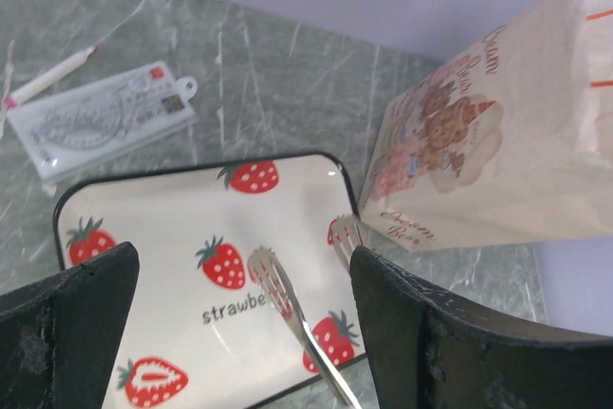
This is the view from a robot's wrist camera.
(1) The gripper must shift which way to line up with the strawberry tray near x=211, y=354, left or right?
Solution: Left, I think.
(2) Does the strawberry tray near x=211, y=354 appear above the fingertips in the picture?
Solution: No.
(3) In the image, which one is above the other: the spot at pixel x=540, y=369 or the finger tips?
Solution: The finger tips appear above the spot at pixel x=540, y=369 in the image.
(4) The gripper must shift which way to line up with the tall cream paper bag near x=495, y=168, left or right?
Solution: Right, I think.
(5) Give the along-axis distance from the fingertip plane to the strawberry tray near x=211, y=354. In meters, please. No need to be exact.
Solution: Roughly 0.04 m.
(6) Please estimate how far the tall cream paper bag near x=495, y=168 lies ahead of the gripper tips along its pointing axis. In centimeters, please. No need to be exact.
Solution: 16 cm along the approach axis.
